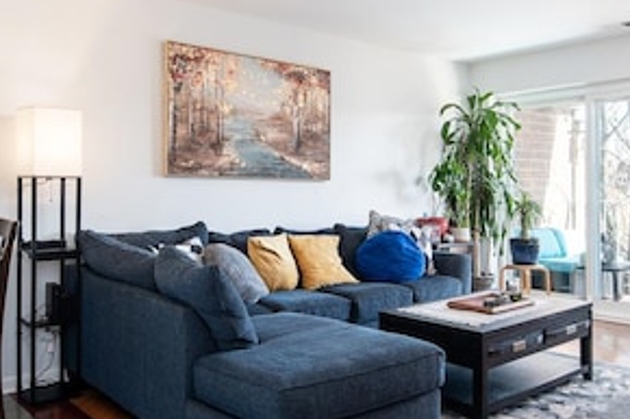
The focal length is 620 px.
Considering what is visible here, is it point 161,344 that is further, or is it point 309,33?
point 309,33

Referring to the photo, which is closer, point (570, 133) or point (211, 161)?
point (211, 161)

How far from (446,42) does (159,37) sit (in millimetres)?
2704

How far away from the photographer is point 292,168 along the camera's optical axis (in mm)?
4968

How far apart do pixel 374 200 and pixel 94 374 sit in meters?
3.11

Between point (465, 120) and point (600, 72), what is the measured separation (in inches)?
48.8

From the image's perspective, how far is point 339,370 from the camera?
2.37 m

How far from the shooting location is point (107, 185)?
156 inches

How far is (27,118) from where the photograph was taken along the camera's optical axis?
10.9ft

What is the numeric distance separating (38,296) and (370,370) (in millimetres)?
2256

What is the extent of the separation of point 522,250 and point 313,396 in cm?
384

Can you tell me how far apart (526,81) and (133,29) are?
12.7 feet

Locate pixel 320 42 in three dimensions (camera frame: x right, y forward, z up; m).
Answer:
(0.04, 5.21, 1.42)

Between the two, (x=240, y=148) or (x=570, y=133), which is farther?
(x=570, y=133)

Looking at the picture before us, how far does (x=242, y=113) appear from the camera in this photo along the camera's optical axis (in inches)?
182

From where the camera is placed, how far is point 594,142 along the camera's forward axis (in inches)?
229

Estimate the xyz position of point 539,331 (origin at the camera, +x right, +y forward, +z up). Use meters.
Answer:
(1.21, 3.43, -0.65)

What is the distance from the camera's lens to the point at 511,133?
20.5 ft

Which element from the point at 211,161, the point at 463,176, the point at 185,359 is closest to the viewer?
the point at 185,359

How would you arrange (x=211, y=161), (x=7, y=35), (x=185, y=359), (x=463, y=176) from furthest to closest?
(x=463, y=176) > (x=211, y=161) > (x=7, y=35) > (x=185, y=359)

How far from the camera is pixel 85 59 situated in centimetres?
385

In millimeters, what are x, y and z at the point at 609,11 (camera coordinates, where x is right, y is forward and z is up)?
(2212, 4709, 1494)

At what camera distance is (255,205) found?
4.77m
